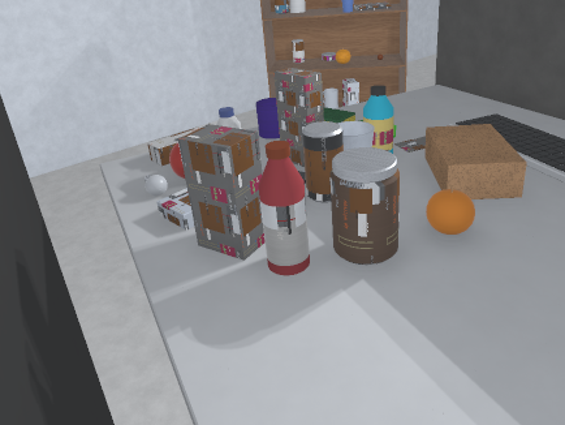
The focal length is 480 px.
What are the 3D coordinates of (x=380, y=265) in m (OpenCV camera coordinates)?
(0.131, 0.069, 0.642)

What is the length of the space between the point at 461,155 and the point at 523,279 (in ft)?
0.823

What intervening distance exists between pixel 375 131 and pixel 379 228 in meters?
0.351

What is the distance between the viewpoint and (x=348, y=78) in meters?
2.694

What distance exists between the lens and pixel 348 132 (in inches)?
34.45

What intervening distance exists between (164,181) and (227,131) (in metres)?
0.262

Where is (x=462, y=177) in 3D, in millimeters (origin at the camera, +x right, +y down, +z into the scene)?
(285, -55, 751)

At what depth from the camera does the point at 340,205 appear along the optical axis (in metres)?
0.613

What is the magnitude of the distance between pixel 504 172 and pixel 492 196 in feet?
0.141

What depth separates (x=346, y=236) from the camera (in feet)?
2.063

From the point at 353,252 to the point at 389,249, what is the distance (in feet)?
0.160

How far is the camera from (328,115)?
3.658ft

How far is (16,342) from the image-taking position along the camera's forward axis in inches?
19.88

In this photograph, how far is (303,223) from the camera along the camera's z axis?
61.9 cm

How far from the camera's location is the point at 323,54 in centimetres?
267.8

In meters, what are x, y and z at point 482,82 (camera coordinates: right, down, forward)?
(0.517, -0.335, 1.211)

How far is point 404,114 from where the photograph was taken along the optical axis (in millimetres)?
1160
